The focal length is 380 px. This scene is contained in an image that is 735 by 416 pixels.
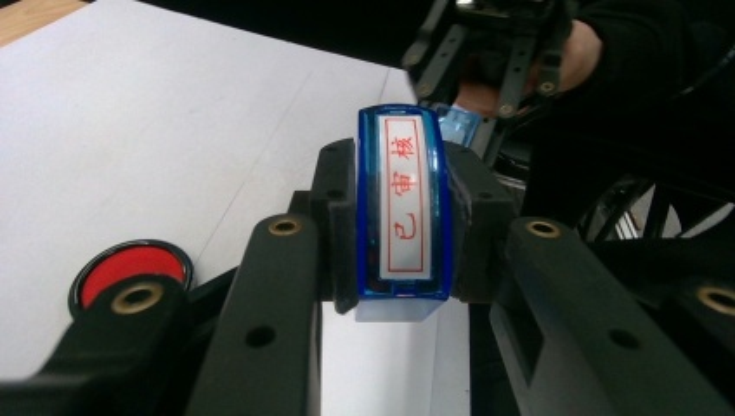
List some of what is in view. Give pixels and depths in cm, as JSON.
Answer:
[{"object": "blue plastic stamp", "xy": [404, 212], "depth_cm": 9.5}]

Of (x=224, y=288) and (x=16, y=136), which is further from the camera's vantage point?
(x=16, y=136)

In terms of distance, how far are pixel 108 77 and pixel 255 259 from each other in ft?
1.40

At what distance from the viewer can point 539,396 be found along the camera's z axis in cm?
6.5

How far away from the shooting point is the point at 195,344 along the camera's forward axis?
0.06 metres

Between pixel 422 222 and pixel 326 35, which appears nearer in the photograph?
pixel 422 222

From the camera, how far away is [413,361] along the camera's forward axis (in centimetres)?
24.6

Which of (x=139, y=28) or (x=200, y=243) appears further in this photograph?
(x=139, y=28)

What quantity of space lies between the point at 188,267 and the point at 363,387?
0.14m

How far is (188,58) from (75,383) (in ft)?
1.56

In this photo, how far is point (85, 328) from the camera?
54mm

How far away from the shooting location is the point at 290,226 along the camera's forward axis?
81 millimetres

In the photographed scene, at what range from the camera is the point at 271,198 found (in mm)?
318

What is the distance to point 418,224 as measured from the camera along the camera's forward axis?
0.09 meters

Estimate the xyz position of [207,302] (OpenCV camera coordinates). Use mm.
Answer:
(-31, 18, 74)

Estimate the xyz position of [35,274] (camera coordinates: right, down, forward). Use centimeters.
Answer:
(-21.2, 4.2, 23.8)

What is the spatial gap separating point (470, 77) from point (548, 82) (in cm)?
5.8

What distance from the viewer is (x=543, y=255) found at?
0.07 meters
